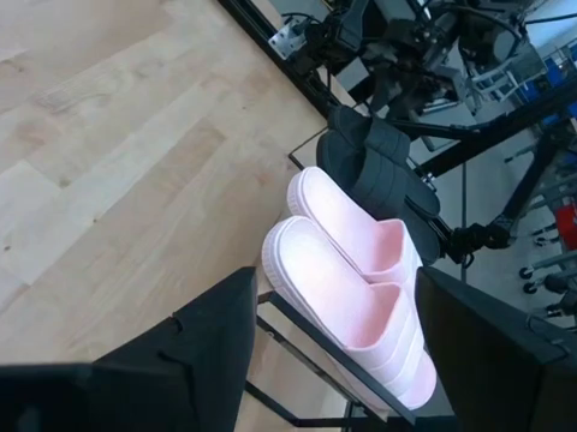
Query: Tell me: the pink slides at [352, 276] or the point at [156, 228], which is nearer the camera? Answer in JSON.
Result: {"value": "pink slides at [352, 276]"}
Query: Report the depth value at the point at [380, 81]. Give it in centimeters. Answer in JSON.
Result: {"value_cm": 59.9}
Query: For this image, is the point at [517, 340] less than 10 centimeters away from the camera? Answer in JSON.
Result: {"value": true}
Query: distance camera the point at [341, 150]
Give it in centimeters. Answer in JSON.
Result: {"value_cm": 51.0}
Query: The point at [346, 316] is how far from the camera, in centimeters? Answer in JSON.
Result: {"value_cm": 37.7}
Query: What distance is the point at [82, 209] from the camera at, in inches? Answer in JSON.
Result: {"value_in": 17.0}
